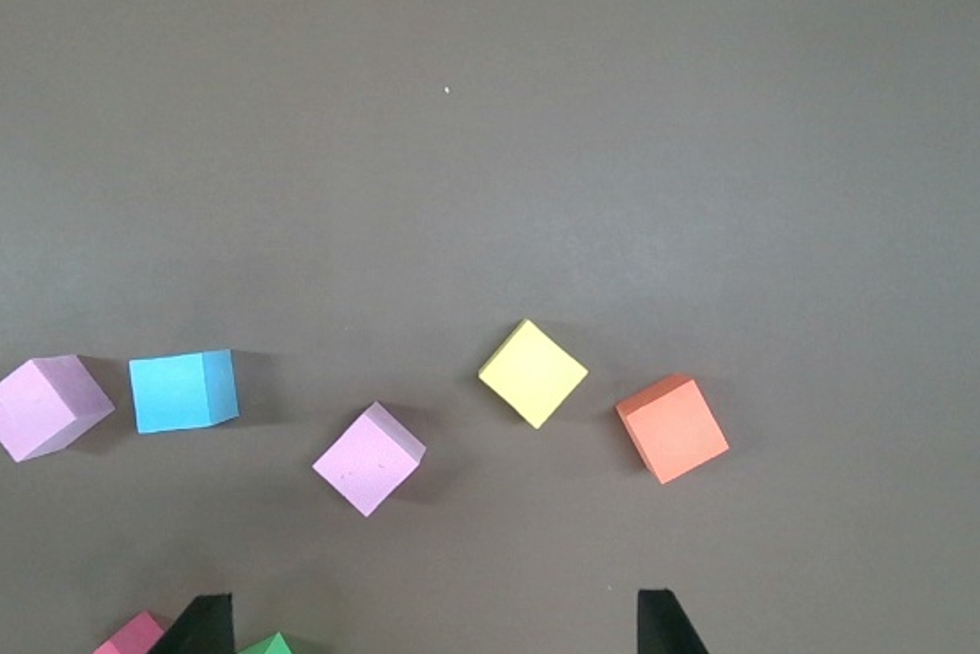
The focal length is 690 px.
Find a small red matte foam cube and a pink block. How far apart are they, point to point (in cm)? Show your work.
Small red matte foam cube: at (667, 417), depth ≈ 53.3 cm
Pink block: at (376, 456), depth ≈ 53.6 cm
Offset across the image ≈ 22.8 cm
Depth offset = 53.6 − 53.3 = 0.3 cm
Straight-line distance = √(offset across the image² + depth offset²) = √(22.8² + 0.3²) = 22.8 cm
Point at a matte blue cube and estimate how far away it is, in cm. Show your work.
Position in the image: (186, 390)
Edge pixels: (132, 398), (234, 386)
Size in pixels = √((234 − 132)² + (398 − 386)²) = 103 px
Physical size ≈ 7.9 cm
Depth = focal length × physical size / size in pixels = 690 × 7.9 / 103 = 52.9 cm
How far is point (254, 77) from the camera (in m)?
0.576
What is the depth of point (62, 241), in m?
0.591
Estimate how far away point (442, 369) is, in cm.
59.2
